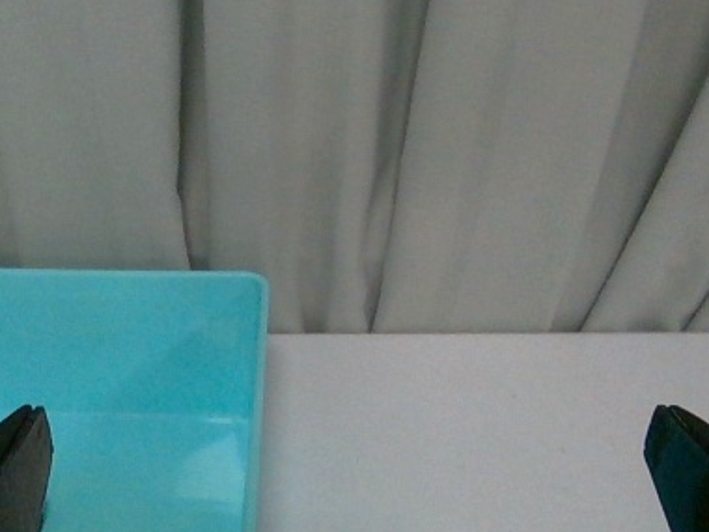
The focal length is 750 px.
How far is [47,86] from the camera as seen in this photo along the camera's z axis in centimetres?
39.5

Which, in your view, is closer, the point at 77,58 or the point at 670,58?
the point at 77,58

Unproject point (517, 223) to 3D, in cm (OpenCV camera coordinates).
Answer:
(10.2, -2.7, 48.5)

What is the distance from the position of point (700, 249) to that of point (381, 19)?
0.891 feet

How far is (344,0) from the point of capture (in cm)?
38.9

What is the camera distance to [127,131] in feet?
1.359

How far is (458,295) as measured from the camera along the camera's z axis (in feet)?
1.722

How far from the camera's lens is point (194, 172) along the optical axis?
1.468 feet

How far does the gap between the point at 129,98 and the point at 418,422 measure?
0.854ft

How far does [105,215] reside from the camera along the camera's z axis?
450 millimetres

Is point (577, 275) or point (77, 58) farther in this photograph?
point (577, 275)

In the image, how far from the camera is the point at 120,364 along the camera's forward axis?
0.427 m

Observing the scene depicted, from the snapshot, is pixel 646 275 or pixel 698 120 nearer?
pixel 698 120

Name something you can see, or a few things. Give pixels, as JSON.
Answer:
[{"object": "turquoise bin", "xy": [142, 310]}]

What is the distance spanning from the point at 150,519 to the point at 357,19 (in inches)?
11.34

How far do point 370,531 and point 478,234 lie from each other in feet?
0.648

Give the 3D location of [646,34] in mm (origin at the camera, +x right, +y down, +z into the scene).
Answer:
(159, -127, 426)

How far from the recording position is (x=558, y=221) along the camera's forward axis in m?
0.488
